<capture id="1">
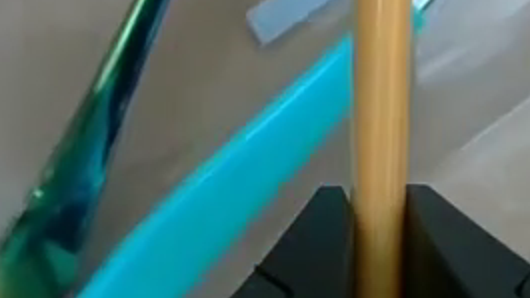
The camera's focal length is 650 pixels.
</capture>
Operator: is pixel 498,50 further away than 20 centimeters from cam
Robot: no
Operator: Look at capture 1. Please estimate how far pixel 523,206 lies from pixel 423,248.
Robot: About 10.6 centimeters, straight-line.
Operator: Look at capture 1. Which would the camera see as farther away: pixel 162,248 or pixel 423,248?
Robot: It would be pixel 162,248.
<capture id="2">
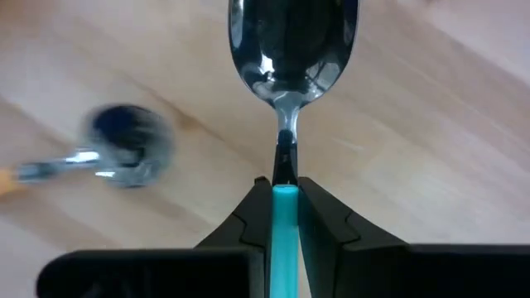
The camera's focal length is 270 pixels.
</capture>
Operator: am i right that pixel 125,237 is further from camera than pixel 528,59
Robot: yes
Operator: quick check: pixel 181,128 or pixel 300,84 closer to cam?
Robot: Pixel 300,84 sits closer.
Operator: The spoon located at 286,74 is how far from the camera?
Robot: Around 10.4 centimeters.
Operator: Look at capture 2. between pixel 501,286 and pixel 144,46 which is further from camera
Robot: Looks like pixel 144,46.
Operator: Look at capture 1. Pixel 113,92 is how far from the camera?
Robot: It's roughly 15.6 centimeters from the lens.
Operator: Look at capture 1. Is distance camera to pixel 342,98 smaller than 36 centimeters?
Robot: yes
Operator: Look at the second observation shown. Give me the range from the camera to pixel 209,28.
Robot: Pixel 209,28 sits about 11.8 centimeters away.
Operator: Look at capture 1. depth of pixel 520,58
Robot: Maybe 16.4 centimeters.
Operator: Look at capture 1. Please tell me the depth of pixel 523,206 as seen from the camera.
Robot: It's roughly 17.6 centimeters from the lens.
